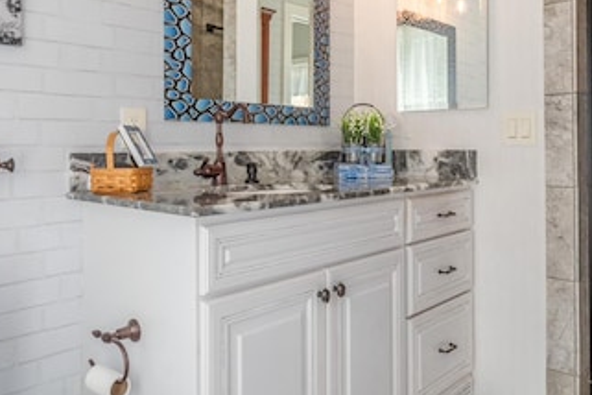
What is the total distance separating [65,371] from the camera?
168 centimetres

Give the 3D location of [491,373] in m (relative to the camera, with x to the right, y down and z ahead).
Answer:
(0.76, 0.68, 2.25)

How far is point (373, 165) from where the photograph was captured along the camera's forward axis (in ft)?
6.78

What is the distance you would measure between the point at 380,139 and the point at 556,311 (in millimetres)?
905

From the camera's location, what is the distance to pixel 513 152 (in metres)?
2.12

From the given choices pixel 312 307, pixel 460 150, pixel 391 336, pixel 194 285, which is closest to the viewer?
pixel 194 285

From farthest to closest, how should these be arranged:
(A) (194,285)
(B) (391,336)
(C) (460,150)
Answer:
1. (C) (460,150)
2. (B) (391,336)
3. (A) (194,285)

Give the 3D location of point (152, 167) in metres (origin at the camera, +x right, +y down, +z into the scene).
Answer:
(-0.42, -0.09, 1.64)

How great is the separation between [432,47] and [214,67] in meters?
0.95

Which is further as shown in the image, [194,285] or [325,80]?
[325,80]

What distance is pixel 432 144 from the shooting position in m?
2.36

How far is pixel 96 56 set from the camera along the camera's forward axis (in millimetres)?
1664

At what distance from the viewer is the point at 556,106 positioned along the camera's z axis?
1.99 metres

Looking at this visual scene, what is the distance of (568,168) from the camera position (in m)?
1.98

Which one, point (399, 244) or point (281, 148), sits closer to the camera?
point (399, 244)

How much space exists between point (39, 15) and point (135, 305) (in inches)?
33.0

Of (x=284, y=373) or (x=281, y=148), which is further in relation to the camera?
(x=281, y=148)

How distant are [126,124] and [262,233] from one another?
2.04 feet

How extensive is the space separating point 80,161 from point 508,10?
5.37 ft

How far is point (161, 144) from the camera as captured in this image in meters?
1.85

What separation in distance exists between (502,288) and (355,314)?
2.64 feet

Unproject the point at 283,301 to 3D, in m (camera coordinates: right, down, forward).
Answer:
(-0.03, 0.26, 1.48)

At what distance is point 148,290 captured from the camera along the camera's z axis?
4.70ft
